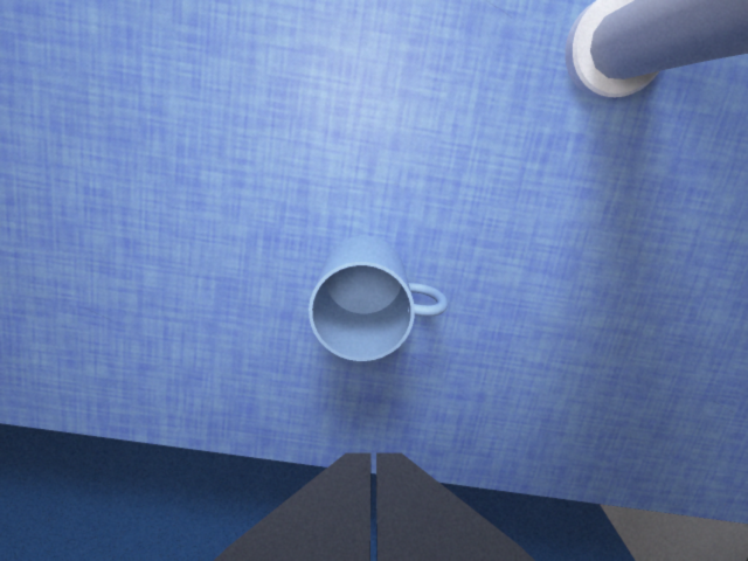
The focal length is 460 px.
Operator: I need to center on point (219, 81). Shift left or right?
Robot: It's left for point (219, 81).
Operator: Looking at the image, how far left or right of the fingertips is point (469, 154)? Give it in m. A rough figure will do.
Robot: Approximately 0.10 m to the right.
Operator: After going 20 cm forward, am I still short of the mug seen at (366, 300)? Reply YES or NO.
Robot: YES.
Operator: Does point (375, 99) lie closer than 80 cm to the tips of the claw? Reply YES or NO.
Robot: YES.
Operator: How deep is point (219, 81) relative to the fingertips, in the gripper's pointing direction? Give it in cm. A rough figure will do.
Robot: Approximately 41 cm.
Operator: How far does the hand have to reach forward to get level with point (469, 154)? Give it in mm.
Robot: 408 mm.
